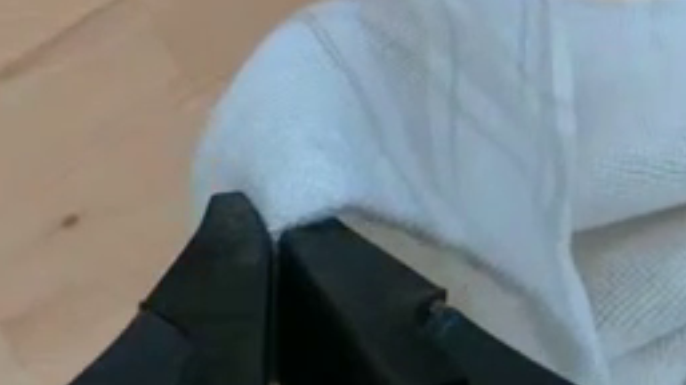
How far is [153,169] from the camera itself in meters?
0.283

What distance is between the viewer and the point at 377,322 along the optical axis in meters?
0.073

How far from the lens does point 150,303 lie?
0.074 m

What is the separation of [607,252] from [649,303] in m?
0.016

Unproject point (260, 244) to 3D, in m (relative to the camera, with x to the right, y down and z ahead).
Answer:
(-0.009, 0.005, 0.088)

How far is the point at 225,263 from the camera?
0.083m

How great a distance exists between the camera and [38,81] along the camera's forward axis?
0.287m

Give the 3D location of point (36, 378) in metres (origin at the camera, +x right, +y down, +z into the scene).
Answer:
(-0.096, 0.059, 0.265)

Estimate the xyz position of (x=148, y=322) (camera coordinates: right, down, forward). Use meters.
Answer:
(-0.016, 0.011, 0.071)

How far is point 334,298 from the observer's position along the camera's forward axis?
0.252 ft

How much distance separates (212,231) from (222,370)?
2.9cm

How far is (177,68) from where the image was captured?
291 mm

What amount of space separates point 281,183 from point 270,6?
0.208 meters

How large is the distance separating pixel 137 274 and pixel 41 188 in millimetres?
44

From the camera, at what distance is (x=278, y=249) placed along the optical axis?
90 mm

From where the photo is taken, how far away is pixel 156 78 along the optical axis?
0.290m
